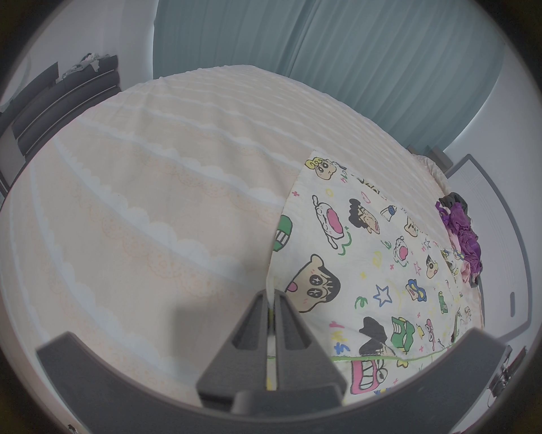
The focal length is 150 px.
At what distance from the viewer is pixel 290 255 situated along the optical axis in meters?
0.111

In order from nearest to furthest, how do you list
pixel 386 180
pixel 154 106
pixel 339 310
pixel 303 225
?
pixel 339 310
pixel 303 225
pixel 154 106
pixel 386 180

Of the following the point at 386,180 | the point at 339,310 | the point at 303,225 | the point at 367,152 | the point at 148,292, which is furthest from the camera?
the point at 367,152

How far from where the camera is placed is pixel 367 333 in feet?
0.273

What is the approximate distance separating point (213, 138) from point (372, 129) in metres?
0.817

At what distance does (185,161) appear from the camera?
0.453 feet

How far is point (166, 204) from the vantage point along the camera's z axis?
10.9 centimetres

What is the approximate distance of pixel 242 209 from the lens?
12.8 centimetres

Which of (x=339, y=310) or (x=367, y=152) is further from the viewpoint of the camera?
(x=367, y=152)

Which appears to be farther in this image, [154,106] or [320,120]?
[320,120]

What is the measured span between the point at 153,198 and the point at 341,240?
0.181 m

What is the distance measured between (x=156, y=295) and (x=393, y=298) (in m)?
0.219

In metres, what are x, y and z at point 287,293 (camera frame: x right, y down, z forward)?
(0.012, 0.053, 0.095)

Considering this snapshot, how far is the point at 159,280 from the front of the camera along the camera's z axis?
0.263 ft

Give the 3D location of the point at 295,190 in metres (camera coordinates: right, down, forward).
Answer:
(0.027, -0.028, 0.157)

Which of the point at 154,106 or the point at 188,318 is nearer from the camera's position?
the point at 188,318

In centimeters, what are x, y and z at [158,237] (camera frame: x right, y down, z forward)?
(-8.5, 1.5, 9.4)

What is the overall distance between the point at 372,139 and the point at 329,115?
0.664 ft

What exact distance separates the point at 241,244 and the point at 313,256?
2.37 inches

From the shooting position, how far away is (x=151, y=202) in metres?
0.105

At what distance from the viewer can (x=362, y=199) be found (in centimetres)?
19.3

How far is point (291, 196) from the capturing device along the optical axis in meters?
0.150
